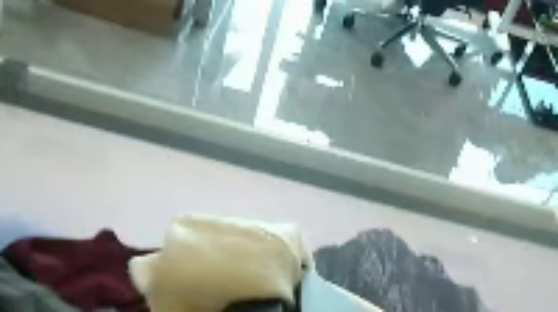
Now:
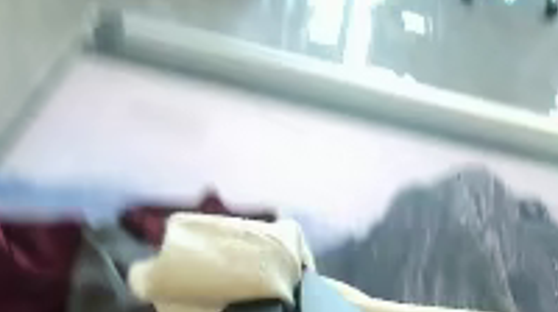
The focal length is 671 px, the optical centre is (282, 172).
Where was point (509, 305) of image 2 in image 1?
out of view
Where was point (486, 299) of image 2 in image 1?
out of view
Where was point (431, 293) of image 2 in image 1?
out of view
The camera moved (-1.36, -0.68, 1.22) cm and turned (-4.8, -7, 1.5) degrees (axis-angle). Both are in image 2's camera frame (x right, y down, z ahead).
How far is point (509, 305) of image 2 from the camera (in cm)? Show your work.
Match in image 1: out of view, so can't triangulate
Depth ≈ 75.8 cm
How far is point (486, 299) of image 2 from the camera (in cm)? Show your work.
Match in image 1: out of view, so can't triangulate
Depth ≈ 76.2 cm
